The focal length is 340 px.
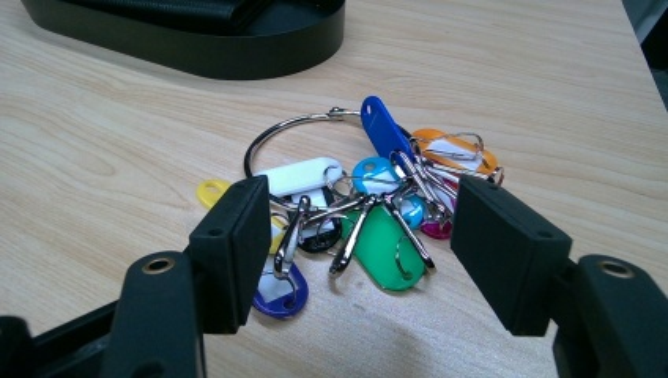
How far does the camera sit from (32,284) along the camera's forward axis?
13.1 centimetres

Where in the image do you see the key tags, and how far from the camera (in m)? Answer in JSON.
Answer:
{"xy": [371, 213], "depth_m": 0.146}

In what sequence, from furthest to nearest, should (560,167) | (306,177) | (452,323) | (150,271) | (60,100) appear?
1. (60,100)
2. (560,167)
3. (306,177)
4. (452,323)
5. (150,271)

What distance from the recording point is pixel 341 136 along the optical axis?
0.643ft

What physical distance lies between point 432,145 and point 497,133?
0.172ft

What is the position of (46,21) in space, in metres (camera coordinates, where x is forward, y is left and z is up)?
(0.267, 0.225, 0.131)

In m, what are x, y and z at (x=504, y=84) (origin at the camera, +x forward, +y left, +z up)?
(0.243, -0.122, 0.075)

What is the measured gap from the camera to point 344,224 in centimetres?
14.4

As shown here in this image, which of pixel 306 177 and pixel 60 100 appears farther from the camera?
pixel 60 100

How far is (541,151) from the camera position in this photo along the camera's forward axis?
0.194m

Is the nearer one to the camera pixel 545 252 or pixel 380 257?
pixel 545 252

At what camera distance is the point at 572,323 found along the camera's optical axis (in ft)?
0.211

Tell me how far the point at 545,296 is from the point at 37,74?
1.011 feet

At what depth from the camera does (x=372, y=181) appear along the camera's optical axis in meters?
0.159

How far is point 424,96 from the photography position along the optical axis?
0.747 ft

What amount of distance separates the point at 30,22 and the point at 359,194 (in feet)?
1.068

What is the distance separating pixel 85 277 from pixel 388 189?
0.128 metres

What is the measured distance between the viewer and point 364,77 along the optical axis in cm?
24.2
